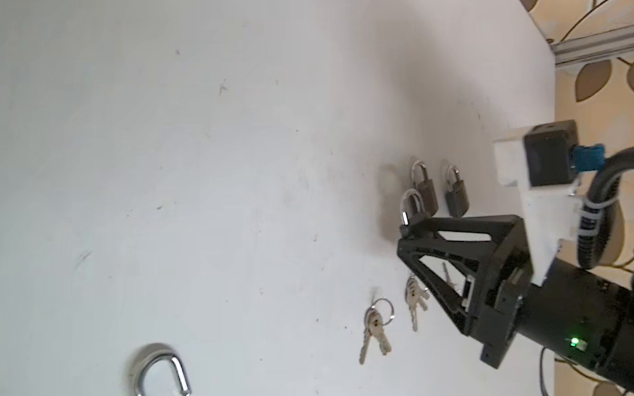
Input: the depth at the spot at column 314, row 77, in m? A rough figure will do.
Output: 0.32 m
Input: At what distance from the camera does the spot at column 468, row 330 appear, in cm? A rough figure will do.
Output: 29 cm
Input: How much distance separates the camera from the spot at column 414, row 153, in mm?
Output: 408 mm
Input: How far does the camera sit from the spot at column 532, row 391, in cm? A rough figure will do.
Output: 60 cm
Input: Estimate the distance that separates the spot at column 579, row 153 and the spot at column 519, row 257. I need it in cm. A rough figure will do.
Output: 7 cm
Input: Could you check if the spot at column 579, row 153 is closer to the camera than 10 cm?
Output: no
